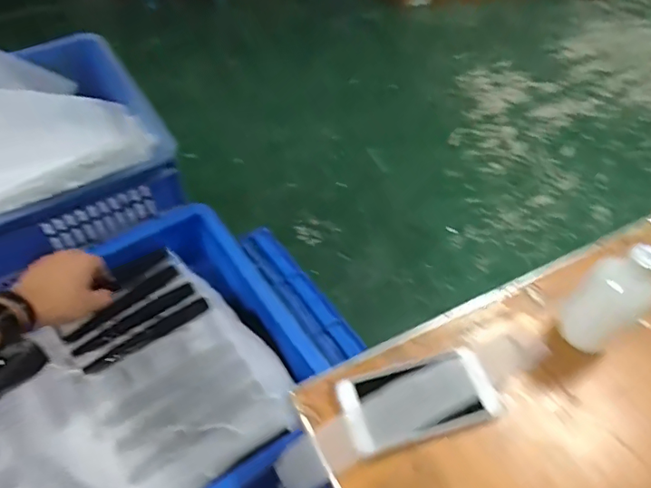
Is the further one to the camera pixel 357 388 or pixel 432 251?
pixel 432 251

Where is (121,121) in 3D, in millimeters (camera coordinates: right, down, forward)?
(-392, -237, 986)

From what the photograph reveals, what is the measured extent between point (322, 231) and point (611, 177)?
981 mm

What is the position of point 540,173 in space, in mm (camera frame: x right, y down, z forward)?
(731, -239, 1737)

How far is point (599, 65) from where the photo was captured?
7.052 ft

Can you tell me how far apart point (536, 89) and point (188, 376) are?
1902 millimetres

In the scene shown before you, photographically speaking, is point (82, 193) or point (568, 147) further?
point (568, 147)

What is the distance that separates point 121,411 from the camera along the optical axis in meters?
0.641

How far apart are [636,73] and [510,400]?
7.023 ft

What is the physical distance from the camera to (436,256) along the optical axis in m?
1.488

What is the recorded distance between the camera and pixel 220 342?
2.252 feet

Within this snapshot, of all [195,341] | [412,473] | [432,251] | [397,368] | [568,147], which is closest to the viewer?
[412,473]

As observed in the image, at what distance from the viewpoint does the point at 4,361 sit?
0.520 m

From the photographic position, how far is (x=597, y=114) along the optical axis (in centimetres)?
191.7

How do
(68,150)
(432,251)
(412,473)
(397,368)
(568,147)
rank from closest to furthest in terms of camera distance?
(412,473), (397,368), (68,150), (432,251), (568,147)

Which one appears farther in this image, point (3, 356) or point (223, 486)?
point (223, 486)

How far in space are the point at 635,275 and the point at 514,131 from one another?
152.4 cm

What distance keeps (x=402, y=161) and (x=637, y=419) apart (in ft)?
4.591

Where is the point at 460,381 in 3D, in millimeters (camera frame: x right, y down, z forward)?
(139, 142, 529)

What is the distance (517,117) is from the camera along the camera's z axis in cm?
197.4

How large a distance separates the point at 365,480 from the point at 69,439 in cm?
36.8

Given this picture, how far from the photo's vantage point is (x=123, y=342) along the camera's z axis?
676 mm

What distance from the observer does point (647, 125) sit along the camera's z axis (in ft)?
6.218
